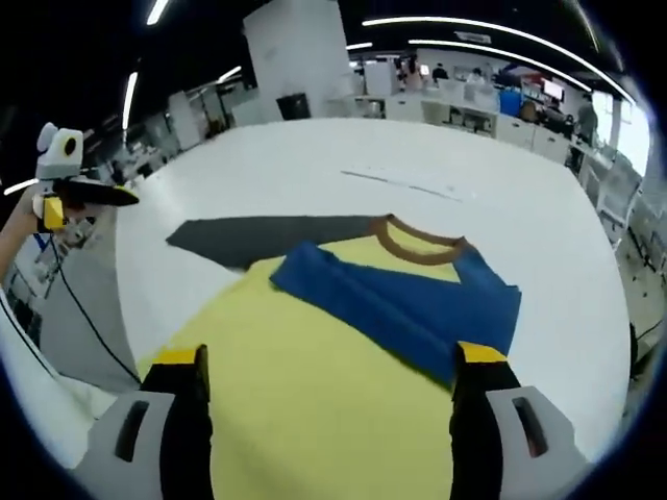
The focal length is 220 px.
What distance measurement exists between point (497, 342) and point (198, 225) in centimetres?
56.9

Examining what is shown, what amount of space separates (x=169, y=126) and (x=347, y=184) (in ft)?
20.111

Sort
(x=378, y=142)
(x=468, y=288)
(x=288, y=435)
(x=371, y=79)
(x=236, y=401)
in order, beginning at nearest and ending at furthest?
1. (x=288, y=435)
2. (x=236, y=401)
3. (x=468, y=288)
4. (x=378, y=142)
5. (x=371, y=79)

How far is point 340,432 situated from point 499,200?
0.463 m

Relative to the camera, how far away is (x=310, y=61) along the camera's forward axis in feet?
6.914

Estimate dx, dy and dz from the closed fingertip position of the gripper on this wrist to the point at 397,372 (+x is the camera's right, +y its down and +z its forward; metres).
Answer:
(0.052, 0.059, 0.050)

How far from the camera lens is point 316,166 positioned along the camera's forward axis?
55.2 cm

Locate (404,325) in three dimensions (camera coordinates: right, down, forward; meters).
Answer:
(0.076, 0.076, 0.208)

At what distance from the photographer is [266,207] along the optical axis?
1.423 feet

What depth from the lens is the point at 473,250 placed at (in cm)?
25.6

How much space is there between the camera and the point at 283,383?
18.5 cm

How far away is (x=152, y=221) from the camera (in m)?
0.542

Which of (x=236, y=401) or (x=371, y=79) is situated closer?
(x=236, y=401)

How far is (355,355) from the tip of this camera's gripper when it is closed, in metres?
0.086

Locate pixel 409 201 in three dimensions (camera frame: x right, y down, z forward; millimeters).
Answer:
(141, -88, 372)

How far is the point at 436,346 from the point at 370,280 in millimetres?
111

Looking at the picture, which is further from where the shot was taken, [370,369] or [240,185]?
[240,185]

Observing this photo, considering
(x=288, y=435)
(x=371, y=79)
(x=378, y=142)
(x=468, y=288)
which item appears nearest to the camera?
(x=288, y=435)

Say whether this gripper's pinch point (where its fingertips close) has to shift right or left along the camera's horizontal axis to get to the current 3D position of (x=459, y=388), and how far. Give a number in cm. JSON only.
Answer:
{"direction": "right", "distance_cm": 4.6}

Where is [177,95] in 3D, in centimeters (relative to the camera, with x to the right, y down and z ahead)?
(-389.5, -398.4, 355.6)

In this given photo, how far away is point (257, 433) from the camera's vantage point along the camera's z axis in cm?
14.7

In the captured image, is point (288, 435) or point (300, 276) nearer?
point (288, 435)

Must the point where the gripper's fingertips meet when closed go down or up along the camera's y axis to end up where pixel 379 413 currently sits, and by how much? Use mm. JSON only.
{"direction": "down", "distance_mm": 87}

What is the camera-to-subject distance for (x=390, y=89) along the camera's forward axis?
1.822m

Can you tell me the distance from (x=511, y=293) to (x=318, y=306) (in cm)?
24.1

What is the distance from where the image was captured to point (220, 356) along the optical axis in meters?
0.212

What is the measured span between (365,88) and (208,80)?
15.390 feet
